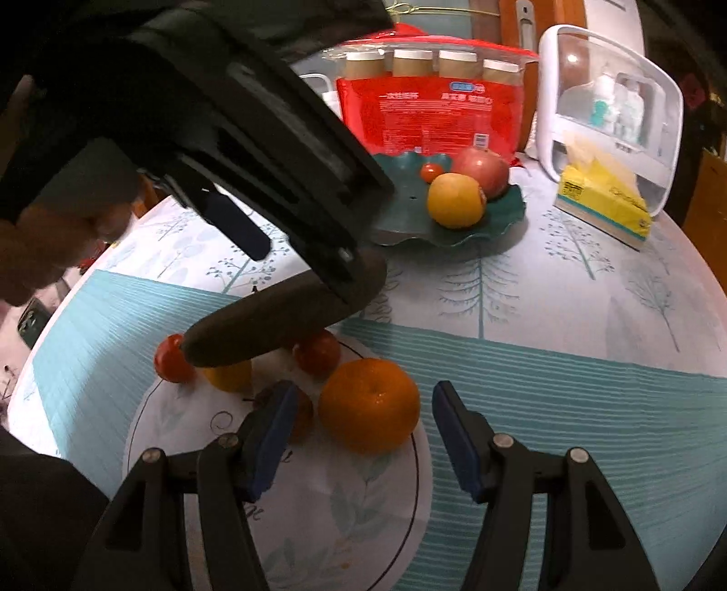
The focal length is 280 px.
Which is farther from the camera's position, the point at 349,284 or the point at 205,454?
the point at 349,284

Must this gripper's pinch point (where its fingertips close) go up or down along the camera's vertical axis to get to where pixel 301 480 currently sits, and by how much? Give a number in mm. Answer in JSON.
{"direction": "down", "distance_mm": 48}

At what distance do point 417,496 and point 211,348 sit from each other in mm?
120

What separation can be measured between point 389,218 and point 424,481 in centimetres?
22.9

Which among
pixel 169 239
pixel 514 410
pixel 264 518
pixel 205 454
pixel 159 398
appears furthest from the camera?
pixel 169 239

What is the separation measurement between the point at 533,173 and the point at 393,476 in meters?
0.476

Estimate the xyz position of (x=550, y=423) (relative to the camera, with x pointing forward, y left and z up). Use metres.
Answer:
(0.120, -0.104, -0.062)

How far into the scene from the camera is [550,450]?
0.362ft

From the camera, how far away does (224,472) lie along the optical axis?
0.060m

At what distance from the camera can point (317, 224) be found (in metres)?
0.065

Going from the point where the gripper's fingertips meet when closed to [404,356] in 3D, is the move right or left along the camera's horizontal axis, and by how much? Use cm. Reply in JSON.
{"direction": "right", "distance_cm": 2.3}

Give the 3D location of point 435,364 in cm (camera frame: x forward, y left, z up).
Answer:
(15.7, -4.2, -3.0)

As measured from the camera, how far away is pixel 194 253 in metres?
0.280

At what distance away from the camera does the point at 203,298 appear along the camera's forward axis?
0.223 metres

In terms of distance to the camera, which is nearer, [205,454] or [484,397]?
[205,454]

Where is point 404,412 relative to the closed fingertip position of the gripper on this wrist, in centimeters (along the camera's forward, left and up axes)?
(-1.8, -1.6, -0.5)

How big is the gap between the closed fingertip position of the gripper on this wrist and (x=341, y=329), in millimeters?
61

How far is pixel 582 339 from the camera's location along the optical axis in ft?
0.496

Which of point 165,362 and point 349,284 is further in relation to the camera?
point 165,362

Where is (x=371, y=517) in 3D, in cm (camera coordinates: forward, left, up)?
(10.4, -0.3, -9.6)

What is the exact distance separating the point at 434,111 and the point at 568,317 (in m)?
0.335

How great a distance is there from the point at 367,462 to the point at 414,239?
0.188 meters

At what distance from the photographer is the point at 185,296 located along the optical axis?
22.8cm

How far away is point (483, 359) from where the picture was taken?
0.155 meters

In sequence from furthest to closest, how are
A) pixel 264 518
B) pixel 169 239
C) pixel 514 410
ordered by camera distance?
1. pixel 169 239
2. pixel 514 410
3. pixel 264 518

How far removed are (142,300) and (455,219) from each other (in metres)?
0.332

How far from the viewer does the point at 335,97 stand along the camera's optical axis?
16.02 inches
